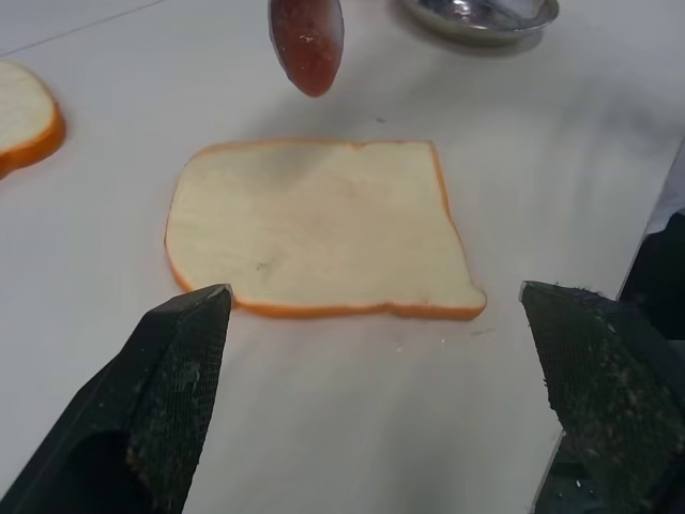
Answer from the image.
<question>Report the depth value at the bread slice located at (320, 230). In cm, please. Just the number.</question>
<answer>19.7</answer>
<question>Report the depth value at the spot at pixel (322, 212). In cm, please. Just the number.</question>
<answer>20.3</answer>
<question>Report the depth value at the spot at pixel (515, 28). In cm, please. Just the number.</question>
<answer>33.2</answer>
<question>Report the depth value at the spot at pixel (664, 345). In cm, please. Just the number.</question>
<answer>6.6</answer>
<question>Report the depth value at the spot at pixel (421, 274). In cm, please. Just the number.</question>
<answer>18.8</answer>
